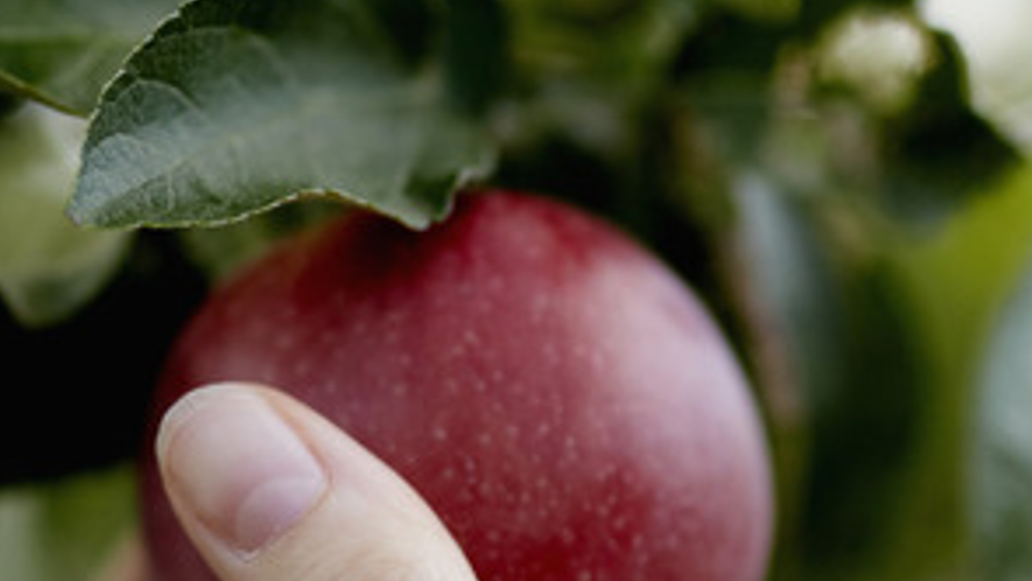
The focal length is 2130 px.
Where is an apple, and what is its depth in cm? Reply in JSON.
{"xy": [498, 446], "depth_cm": 22.2}
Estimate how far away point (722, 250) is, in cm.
29.0
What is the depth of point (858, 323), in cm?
31.7
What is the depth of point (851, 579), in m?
0.329
